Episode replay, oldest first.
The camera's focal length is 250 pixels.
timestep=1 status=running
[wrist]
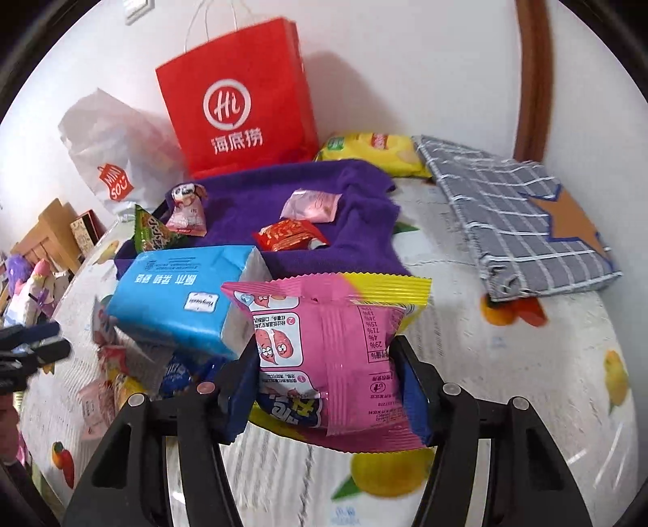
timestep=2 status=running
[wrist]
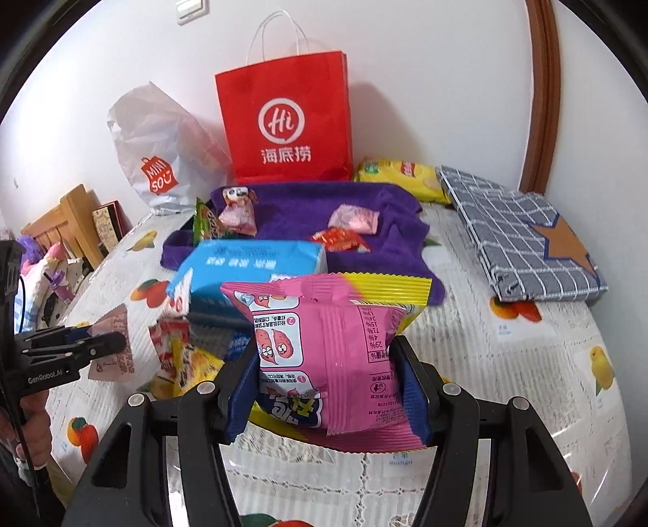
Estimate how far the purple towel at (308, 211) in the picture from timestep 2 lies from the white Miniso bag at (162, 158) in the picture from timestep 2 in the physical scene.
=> 31.8 centimeters
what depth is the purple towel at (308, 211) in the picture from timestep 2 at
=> 40.8 centimeters
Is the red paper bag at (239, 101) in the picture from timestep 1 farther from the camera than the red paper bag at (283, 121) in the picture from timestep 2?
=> nope
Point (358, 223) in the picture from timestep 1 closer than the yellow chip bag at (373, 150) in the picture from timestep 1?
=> yep
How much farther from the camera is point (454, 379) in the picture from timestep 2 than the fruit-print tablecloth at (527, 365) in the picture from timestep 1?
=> 4.3 centimeters
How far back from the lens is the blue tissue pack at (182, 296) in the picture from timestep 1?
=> 16.2 centimeters
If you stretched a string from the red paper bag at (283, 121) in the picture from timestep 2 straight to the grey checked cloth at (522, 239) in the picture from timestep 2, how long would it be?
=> 43.5 centimeters
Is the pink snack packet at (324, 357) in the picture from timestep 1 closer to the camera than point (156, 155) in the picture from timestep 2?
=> yep
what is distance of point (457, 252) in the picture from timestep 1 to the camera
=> 23.9 centimeters
